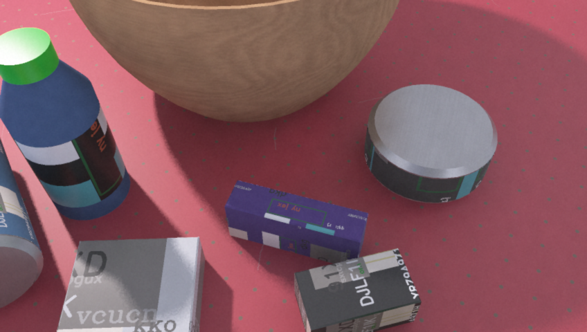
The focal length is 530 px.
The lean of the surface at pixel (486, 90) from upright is 90°.
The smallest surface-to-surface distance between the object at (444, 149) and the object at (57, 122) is 16.4 cm.
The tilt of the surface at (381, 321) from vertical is 0°.
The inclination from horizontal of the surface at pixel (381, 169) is 90°.
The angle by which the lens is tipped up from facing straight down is 39°.
